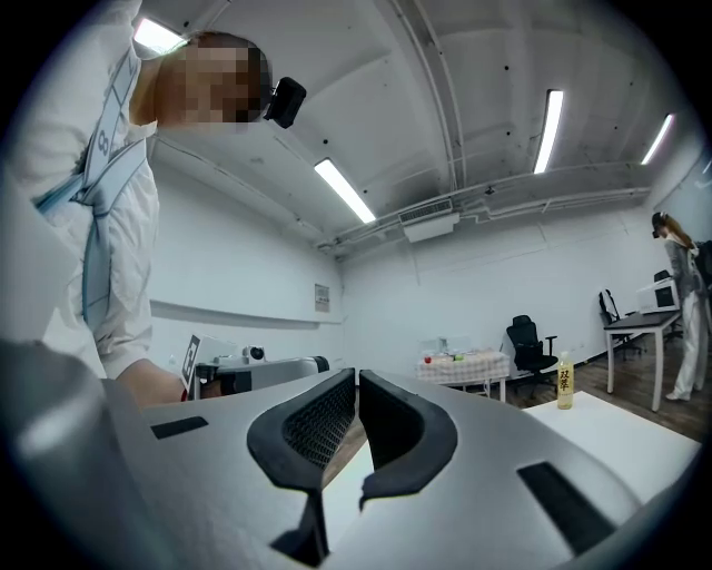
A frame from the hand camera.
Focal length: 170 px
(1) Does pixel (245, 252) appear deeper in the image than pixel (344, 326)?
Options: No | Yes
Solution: No
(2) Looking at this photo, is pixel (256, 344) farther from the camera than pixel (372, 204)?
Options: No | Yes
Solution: No
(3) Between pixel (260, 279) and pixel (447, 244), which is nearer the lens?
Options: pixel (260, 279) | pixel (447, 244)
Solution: pixel (260, 279)
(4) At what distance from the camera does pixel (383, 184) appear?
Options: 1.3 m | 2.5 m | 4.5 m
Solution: 2.5 m
